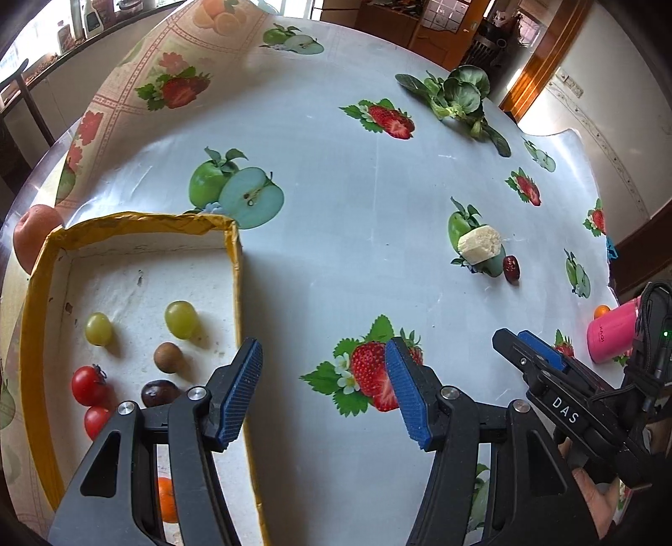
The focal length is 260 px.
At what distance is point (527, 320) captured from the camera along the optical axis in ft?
0.723

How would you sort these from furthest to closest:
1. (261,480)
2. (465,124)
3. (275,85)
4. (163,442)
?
(465,124) → (275,85) → (261,480) → (163,442)

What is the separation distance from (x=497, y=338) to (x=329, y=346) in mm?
130

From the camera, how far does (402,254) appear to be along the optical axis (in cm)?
22.1

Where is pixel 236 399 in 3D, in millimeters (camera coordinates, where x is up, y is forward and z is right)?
(-43, 79, -30)

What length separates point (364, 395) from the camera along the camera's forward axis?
0.567 ft

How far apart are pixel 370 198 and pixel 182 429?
0.732 ft

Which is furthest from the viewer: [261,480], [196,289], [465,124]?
[465,124]

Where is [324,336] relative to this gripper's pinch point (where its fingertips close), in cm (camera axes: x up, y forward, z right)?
(-0.9, 5.5, 0.2)

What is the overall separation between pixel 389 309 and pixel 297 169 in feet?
0.482

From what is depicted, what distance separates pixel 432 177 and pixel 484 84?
0.770 ft

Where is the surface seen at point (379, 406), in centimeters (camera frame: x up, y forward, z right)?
(-9.7, 17.1, 4.2)

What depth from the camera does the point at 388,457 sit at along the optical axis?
0.506ft

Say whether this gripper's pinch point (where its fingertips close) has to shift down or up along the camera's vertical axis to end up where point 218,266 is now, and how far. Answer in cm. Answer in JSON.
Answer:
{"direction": "up", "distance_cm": 4.2}

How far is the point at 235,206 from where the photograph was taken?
0.208 meters

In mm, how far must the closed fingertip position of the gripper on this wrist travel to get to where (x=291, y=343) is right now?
55

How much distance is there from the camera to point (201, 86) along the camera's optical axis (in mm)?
220

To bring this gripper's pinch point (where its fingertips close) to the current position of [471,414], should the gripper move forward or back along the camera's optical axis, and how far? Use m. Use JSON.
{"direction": "back", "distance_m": 0.067}

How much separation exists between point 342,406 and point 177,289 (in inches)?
5.88

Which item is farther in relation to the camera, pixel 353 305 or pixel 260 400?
pixel 353 305

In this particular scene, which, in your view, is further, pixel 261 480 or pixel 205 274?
pixel 205 274

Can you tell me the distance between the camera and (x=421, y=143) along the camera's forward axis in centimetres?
25.7

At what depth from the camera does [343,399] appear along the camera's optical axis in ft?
0.557

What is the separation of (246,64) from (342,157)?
0.621 ft

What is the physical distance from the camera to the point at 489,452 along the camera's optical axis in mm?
157

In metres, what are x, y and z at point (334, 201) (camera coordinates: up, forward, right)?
(0.066, 0.221, 0.010)

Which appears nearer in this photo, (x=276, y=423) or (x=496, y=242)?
(x=276, y=423)
